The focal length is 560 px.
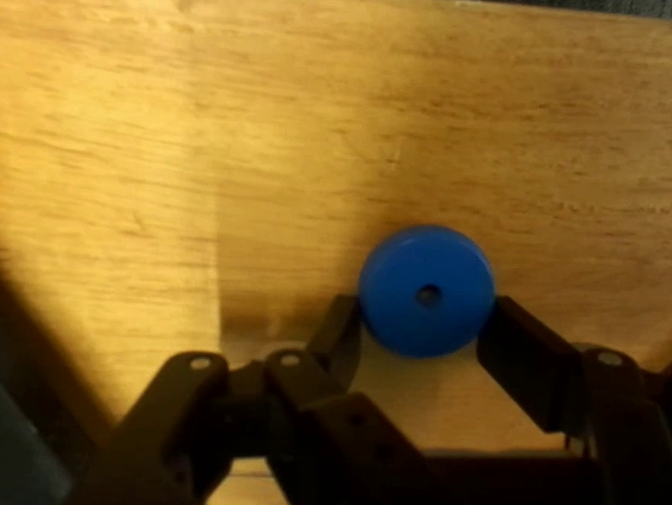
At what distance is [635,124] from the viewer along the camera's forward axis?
6.09 inches

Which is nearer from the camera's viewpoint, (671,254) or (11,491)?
(11,491)

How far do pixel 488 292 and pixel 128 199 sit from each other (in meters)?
0.102

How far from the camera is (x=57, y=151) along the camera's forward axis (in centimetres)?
14.8

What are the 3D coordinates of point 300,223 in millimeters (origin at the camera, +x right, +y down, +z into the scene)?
(-10, -8, 158)

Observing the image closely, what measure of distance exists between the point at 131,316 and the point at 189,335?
1.8cm

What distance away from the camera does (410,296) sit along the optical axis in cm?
15.2

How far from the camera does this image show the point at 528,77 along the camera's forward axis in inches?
5.87

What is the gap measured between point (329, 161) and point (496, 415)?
9.9 centimetres

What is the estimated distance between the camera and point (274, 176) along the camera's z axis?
0.154 m

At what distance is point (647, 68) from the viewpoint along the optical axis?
0.493 feet

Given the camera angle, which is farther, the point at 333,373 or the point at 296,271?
the point at 296,271

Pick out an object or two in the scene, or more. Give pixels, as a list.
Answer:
- blue ring (424, 259)

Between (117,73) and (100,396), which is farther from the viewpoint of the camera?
(100,396)

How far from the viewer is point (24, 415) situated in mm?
139

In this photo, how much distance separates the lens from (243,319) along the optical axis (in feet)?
0.545

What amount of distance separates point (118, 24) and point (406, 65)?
7.4cm

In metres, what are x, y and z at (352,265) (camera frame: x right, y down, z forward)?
(0.005, 0.004, 0.163)
